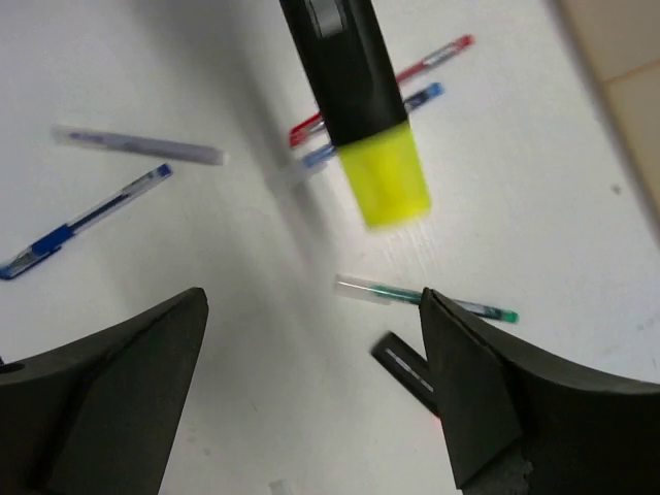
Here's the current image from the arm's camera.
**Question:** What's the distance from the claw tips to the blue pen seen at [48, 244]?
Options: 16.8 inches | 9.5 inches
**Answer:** 9.5 inches

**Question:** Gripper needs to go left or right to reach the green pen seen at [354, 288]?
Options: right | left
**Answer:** right

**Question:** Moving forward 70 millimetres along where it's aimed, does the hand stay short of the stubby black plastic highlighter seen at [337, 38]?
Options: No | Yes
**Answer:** No

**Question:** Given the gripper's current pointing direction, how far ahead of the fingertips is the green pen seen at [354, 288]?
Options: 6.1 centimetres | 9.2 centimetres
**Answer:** 9.2 centimetres

